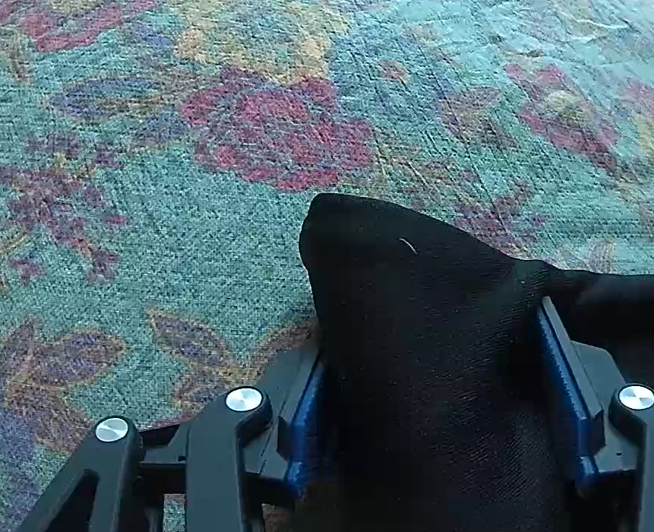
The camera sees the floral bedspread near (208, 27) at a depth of 7 inches.
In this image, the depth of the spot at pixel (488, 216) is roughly 6 inches.
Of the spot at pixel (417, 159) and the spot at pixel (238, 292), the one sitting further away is the spot at pixel (417, 159).
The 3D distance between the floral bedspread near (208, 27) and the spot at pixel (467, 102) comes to 5 inches.
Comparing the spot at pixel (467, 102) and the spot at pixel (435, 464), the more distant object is the spot at pixel (467, 102).
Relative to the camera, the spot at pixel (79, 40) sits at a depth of 6 inches.
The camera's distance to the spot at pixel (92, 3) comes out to 6 inches.
